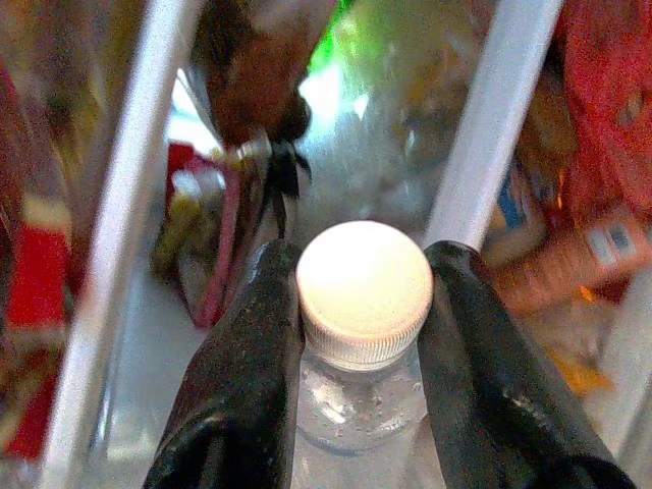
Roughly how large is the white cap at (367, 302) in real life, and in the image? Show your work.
True span: about 3.1 cm
Opposite edges: (355, 221), (378, 368)
Span in the image = sqrt((378 - 355)^2 + (368 - 221)^2) = 149 px
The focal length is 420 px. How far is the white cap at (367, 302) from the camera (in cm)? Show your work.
Depth = focal length * true span / span in the image = 420 * 3.1 / 149 = 8.7 cm
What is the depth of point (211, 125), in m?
0.43
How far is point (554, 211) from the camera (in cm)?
36.1
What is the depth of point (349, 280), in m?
0.08
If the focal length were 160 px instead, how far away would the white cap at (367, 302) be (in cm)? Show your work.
Depth = focal length * true span / span in the image = 160 * 3.1 / 149 = 3.3 cm
